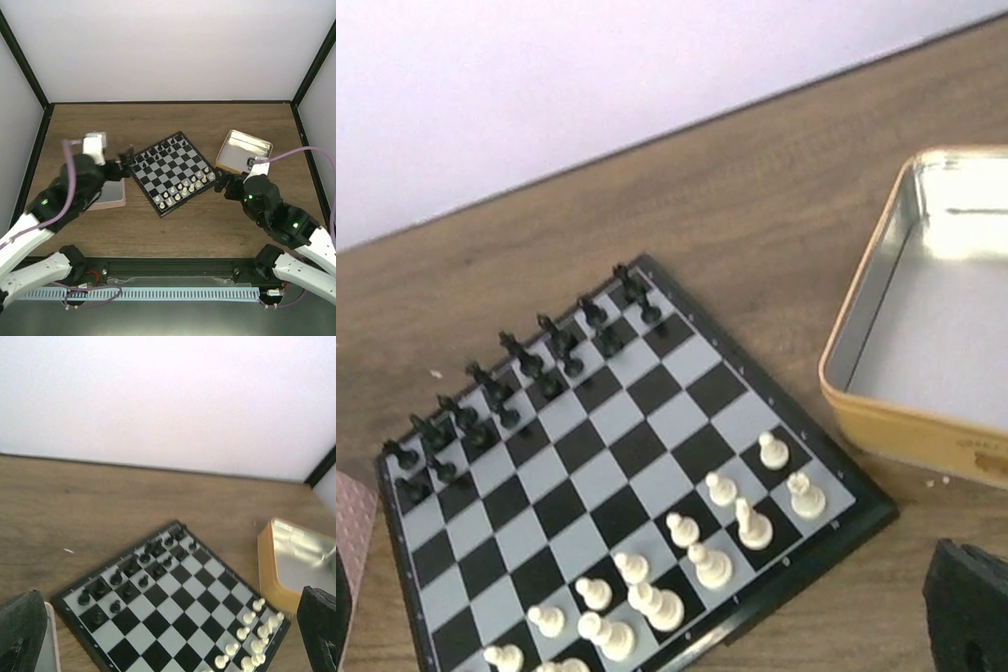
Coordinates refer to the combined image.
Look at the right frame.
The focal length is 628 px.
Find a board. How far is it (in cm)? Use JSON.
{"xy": [596, 486], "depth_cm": 40.0}
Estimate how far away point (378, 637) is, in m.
0.428
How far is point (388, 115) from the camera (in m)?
0.666
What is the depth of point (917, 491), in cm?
33.0
